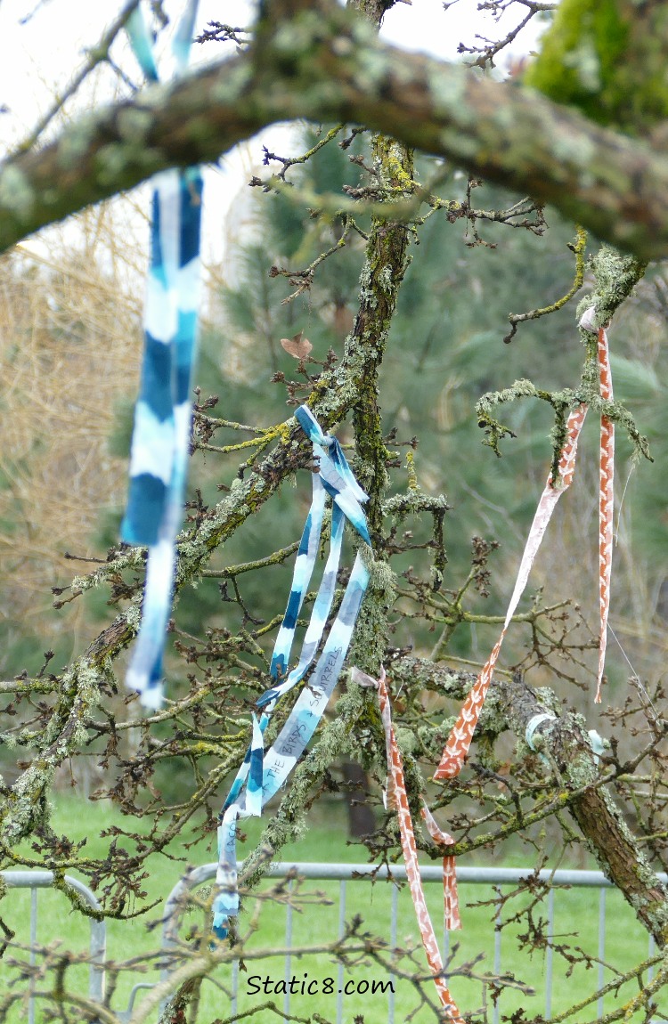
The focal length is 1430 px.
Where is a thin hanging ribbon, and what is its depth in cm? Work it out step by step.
Location: (328, 663)
Edges: (222, 938), (340, 446)
Apparent span = sqrt((340 - 222)^2 + (938 - 446)^2) = 506 px
Real span: about 35.7 cm
Depth = focal length * real span / apparent span = 1430 * 35.7 / 506 = 100.9 cm
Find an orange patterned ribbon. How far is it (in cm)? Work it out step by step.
Location: (605, 503)
Edges: (598, 702), (605, 331)
Apparent span = sqrt((605 - 598)^2 + (702 - 331)^2) = 371 px
Real span: about 28.0 cm
Depth = focal length * real span / apparent span = 1430 * 28.0 / 371 = 107.9 cm
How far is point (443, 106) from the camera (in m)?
0.62
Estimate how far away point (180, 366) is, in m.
0.70
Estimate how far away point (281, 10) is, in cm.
61.9
